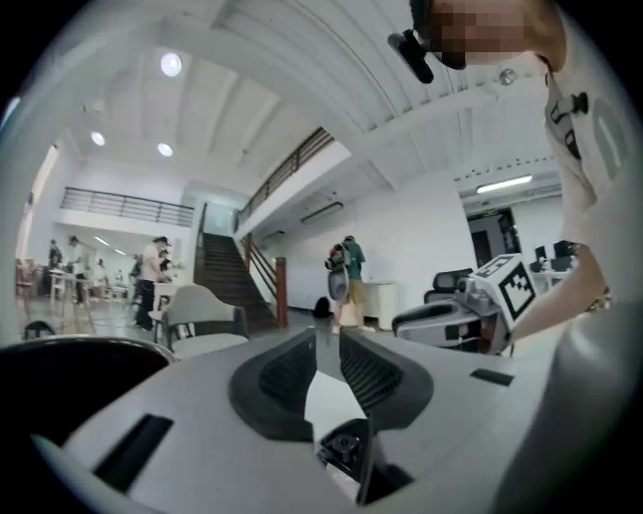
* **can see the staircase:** 1.
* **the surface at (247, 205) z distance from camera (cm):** 492
